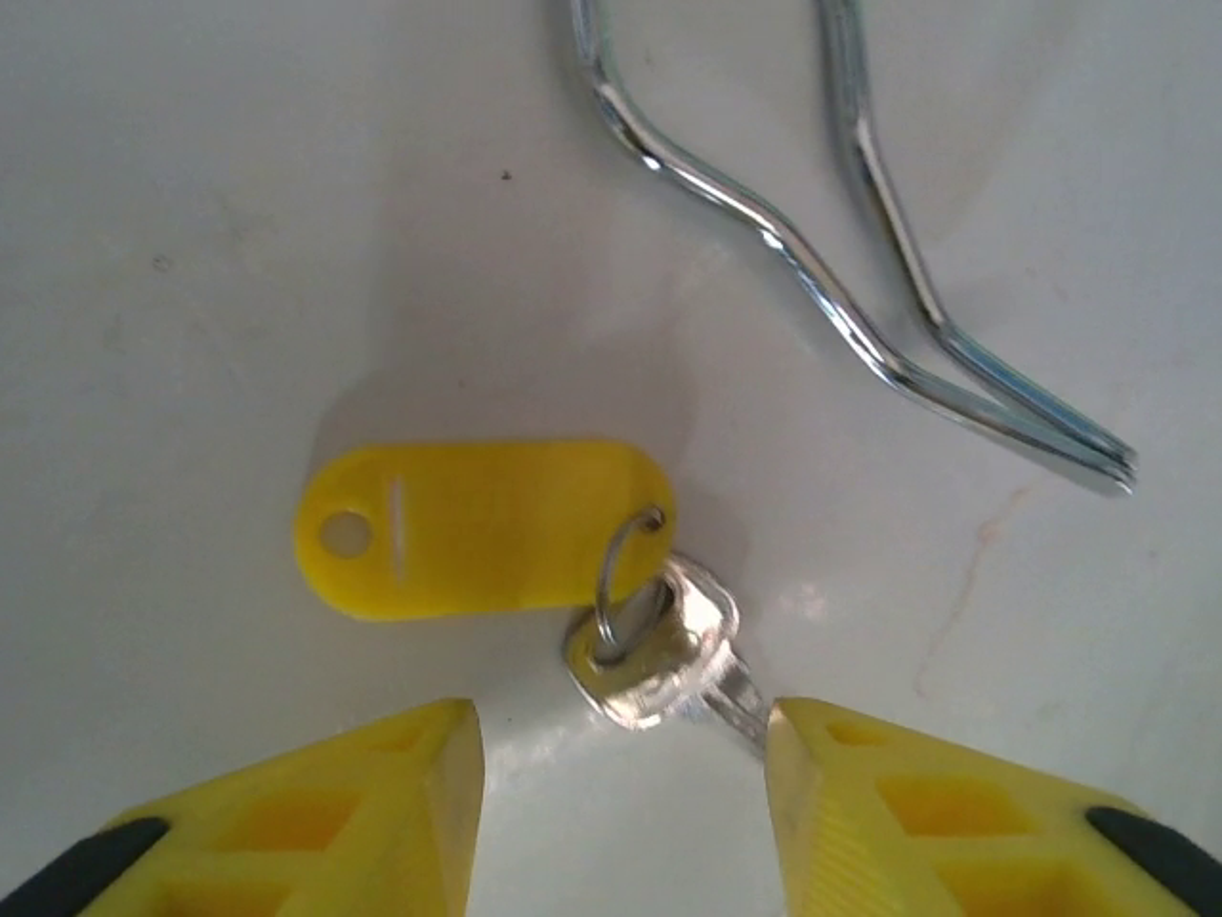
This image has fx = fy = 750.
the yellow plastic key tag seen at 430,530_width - 0.022 meters.
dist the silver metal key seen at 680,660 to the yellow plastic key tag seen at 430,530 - 0.042 meters.
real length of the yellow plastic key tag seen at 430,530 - 0.049 meters.
